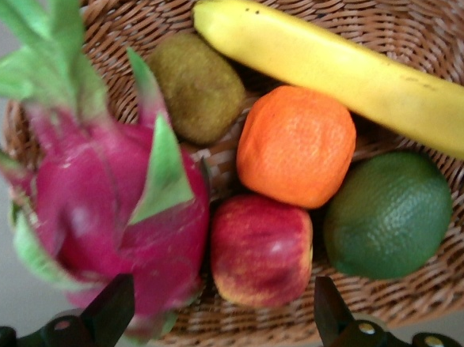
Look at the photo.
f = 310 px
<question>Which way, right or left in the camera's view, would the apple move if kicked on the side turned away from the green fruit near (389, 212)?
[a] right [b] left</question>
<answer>[a]</answer>
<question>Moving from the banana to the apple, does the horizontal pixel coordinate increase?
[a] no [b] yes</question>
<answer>[a]</answer>
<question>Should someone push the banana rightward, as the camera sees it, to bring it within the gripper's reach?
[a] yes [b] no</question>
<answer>[b]</answer>
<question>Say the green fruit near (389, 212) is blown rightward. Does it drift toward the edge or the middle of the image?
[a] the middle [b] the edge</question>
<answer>[b]</answer>
